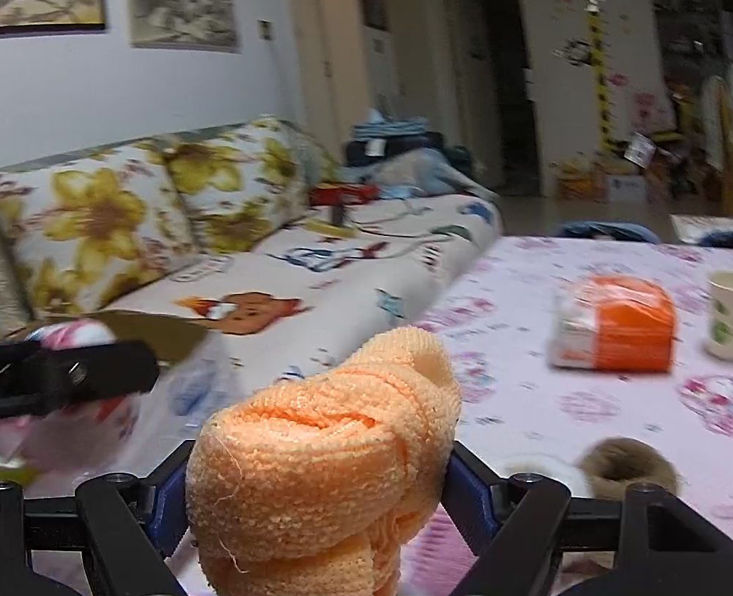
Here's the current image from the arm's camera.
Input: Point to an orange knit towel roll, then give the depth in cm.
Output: column 319, row 480, 8.7cm
